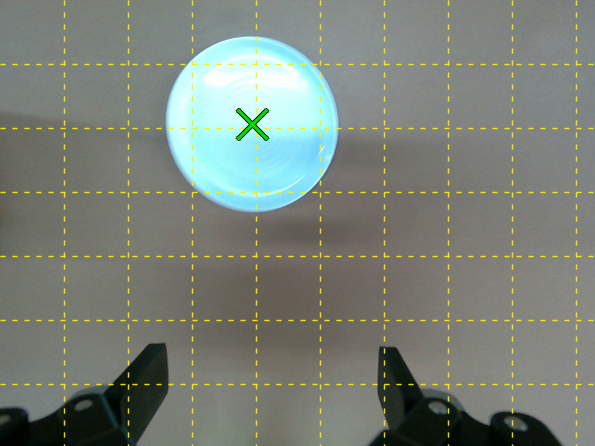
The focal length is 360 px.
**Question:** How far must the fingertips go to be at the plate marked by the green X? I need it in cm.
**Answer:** 30.2

